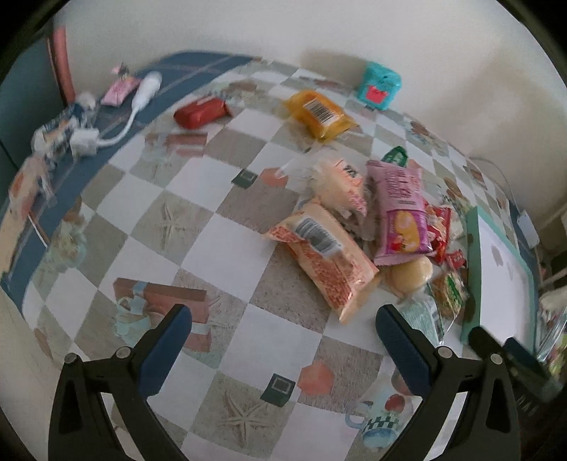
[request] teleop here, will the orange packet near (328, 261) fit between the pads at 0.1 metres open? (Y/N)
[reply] Y
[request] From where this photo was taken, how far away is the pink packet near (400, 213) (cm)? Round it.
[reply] approximately 17 centimetres
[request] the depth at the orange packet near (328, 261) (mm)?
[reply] approximately 167 millimetres
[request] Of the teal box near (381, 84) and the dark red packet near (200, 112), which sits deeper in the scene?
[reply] the teal box
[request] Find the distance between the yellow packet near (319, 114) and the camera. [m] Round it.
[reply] approximately 0.24 metres
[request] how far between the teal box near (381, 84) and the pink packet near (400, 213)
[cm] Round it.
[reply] approximately 33 centimetres
